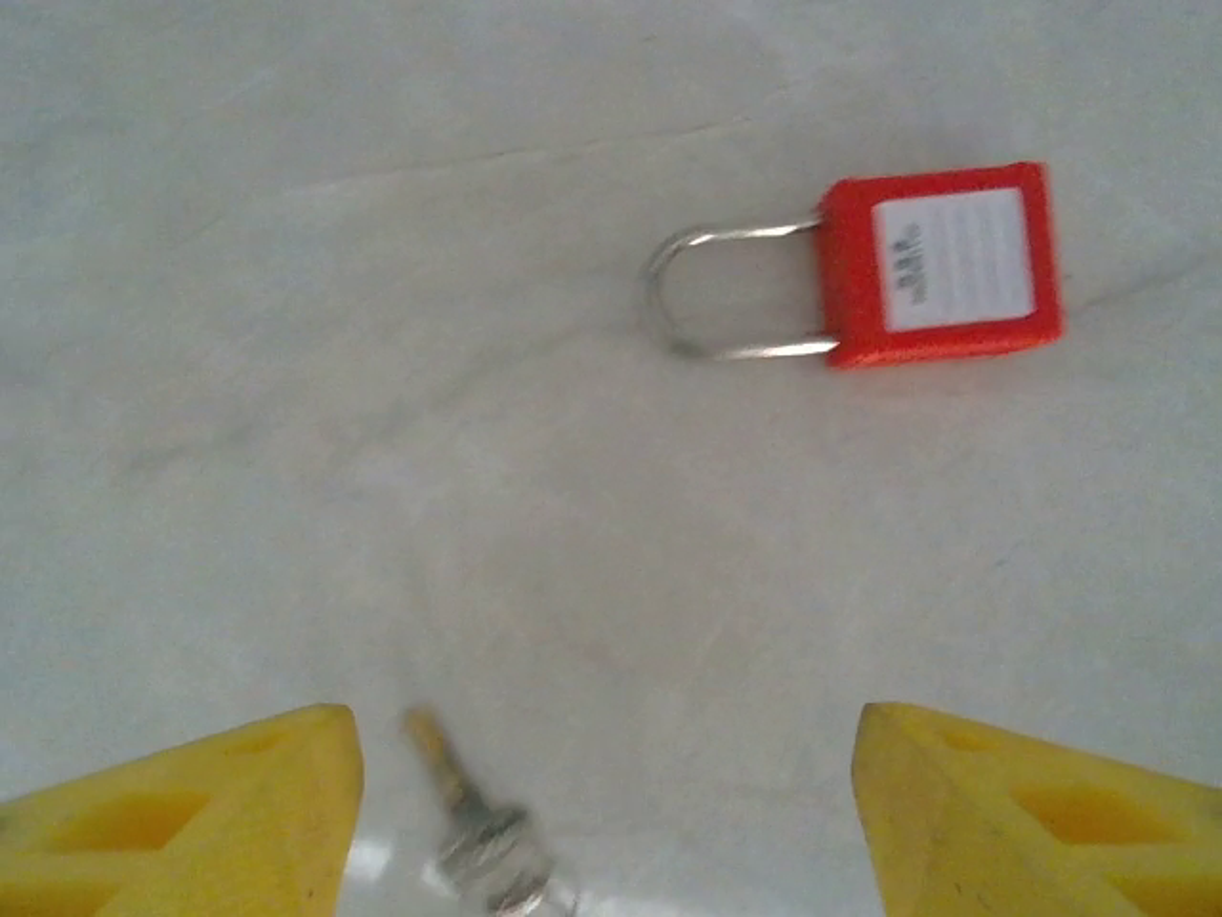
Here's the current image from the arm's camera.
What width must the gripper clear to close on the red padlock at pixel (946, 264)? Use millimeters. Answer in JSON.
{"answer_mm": 39}
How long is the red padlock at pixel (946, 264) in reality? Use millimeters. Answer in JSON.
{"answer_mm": 88}
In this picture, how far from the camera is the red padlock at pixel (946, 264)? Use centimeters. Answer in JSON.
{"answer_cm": 15.5}
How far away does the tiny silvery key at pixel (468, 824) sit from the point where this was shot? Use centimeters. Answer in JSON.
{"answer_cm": 17.6}
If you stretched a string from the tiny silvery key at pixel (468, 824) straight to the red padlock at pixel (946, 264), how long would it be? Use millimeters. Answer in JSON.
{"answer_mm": 165}
